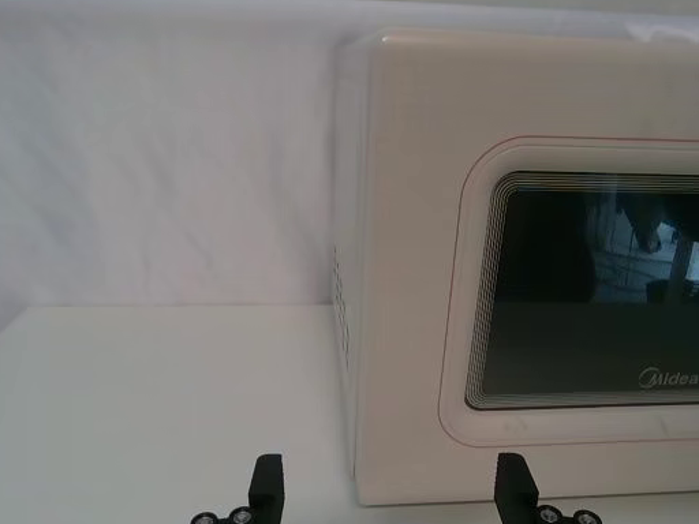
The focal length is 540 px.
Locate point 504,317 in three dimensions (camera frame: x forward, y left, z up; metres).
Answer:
(0.262, -0.076, -0.027)

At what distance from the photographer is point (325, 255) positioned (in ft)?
1.83

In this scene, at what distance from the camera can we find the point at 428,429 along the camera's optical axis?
0.28 metres

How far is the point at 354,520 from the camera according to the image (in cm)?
31.2

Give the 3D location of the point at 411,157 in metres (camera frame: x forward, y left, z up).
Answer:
(0.226, -0.026, 0.043)

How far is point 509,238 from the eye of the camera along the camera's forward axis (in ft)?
0.81

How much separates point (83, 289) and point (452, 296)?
1.427 ft

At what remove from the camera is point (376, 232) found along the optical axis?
0.781ft

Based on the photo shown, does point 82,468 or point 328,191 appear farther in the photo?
point 328,191

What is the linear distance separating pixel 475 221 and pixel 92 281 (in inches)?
17.45

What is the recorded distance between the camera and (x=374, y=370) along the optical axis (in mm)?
265

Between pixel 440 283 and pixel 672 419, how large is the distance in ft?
0.54

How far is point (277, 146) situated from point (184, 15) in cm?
13.3

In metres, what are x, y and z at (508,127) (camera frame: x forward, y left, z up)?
(0.223, -0.065, 0.055)

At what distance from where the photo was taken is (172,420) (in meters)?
0.39

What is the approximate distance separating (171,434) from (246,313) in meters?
0.19

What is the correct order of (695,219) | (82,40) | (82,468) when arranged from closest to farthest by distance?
(695,219) < (82,468) < (82,40)

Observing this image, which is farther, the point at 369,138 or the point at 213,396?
the point at 213,396

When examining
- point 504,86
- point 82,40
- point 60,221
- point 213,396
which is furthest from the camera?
point 60,221

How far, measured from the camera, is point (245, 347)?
48.8 cm

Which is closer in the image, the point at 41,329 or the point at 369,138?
the point at 369,138

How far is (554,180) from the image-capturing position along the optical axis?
0.24 meters

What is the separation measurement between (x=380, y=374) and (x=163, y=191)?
0.35 meters
